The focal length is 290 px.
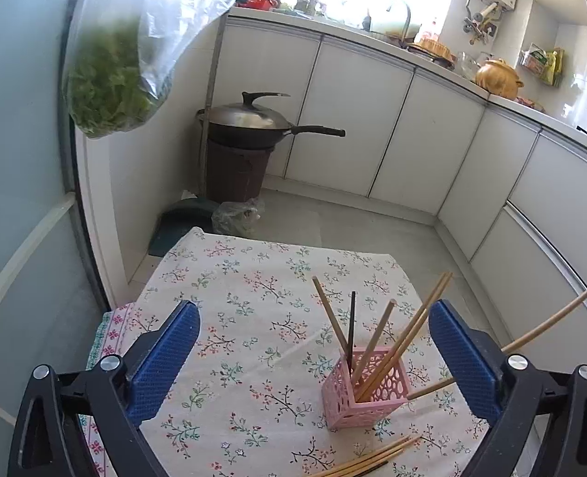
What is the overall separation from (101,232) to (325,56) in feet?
3.253

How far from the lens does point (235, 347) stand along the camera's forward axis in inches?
15.02

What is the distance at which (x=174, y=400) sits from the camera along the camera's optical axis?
29.3 centimetres

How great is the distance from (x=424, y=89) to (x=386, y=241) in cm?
68.7

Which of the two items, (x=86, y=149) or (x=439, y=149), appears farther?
(x=439, y=149)

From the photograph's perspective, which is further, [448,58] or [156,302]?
[448,58]

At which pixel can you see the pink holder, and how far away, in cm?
(365,390), 30.1 cm

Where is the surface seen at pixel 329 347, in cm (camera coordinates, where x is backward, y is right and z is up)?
(-41.0, 5.2, -16.7)

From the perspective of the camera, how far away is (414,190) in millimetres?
1278

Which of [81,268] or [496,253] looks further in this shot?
[496,253]

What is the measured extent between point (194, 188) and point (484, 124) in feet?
4.389

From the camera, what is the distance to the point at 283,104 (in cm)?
105.7

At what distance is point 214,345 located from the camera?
375 millimetres

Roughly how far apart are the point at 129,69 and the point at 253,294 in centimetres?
37.8

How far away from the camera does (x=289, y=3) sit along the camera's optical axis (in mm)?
1206

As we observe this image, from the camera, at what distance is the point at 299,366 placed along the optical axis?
378 mm

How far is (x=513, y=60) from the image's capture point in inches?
40.31

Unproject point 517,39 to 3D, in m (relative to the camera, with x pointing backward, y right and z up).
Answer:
(-0.943, 1.274, 1.144)
